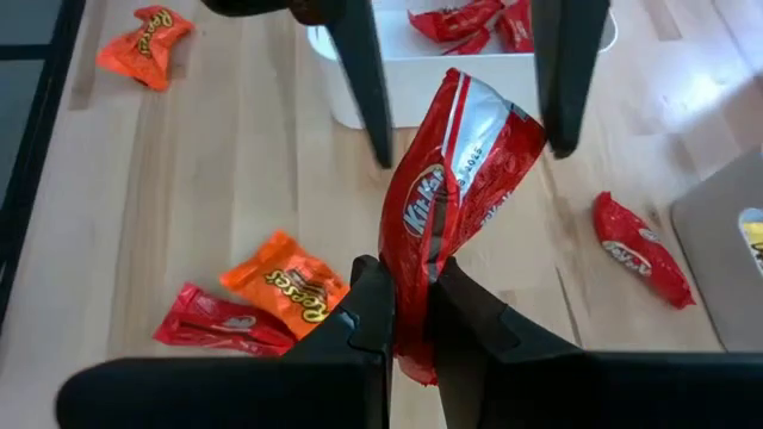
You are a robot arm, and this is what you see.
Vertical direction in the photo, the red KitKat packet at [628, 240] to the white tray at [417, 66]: up.
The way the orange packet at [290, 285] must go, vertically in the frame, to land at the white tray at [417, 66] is up.
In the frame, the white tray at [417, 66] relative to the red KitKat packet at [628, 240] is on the left.
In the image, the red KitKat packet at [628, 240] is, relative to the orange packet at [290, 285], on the right.
